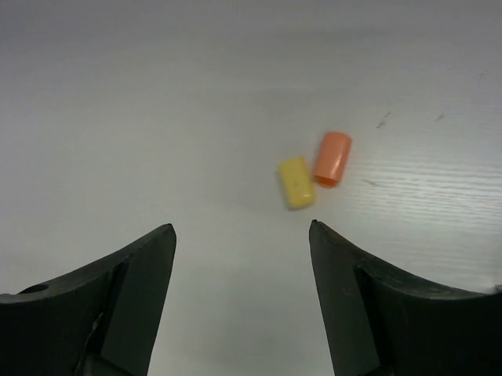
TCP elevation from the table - 13 cm
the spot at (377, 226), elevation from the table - 0 cm
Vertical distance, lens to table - 27 cm
